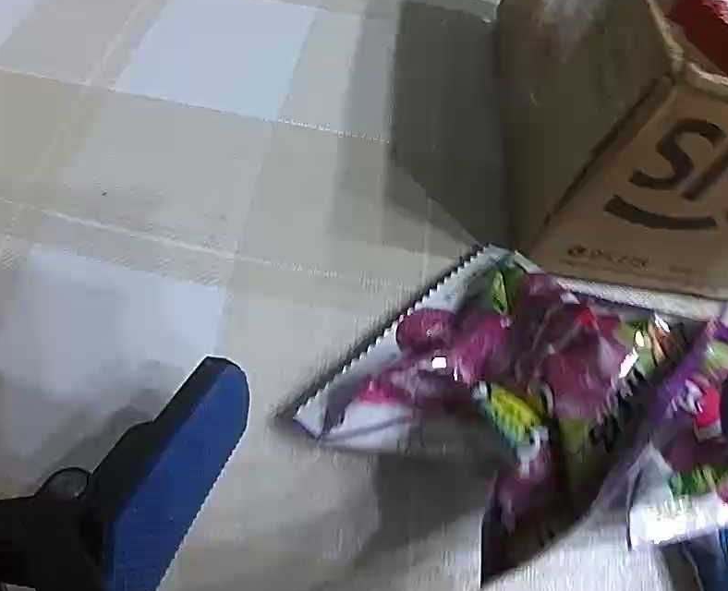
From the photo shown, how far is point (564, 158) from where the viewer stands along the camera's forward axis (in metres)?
0.175

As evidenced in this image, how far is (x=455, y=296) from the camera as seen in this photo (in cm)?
19.7

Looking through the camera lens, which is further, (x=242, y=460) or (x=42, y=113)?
(x=42, y=113)

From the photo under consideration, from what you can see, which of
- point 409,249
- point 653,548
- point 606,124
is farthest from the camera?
point 409,249

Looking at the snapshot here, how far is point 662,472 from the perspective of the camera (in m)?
0.148

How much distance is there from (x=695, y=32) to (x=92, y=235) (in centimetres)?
23.6

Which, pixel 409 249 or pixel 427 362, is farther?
pixel 409 249

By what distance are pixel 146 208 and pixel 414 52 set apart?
15.7cm

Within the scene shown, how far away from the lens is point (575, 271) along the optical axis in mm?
210

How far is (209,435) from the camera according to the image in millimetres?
103

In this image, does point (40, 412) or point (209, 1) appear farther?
point (209, 1)

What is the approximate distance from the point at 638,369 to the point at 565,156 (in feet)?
0.255

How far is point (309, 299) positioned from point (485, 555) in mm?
106

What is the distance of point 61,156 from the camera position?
0.697 feet

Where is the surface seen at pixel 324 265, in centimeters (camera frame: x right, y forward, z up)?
(-1.4, 20.8, 1.1)

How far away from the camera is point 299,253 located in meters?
0.209

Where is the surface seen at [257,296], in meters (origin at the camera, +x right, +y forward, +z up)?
(-0.038, 0.199, -0.001)

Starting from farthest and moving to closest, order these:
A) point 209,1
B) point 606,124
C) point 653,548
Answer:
point 209,1, point 653,548, point 606,124

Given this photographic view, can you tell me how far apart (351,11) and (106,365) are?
0.218m

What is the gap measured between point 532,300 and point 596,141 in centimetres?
5.2

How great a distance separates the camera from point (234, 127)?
0.763ft

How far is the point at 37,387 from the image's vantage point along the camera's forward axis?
0.561 ft

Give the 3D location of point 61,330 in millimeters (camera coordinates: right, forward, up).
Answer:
(-109, 182, -16)
